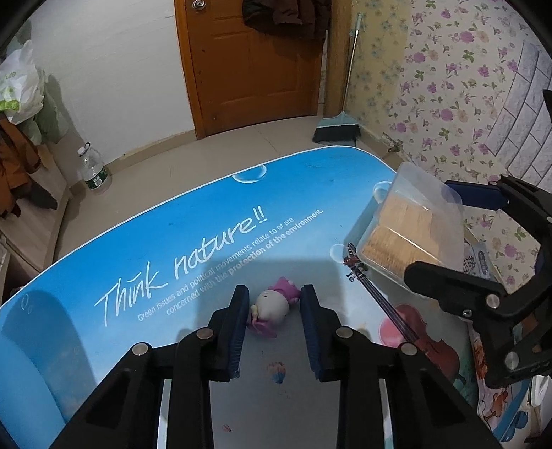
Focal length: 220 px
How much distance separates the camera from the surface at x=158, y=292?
About 0.129 m from the camera.

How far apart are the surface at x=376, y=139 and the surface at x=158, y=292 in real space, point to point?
I'd say 1.382 m.

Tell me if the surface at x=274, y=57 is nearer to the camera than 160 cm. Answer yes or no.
yes

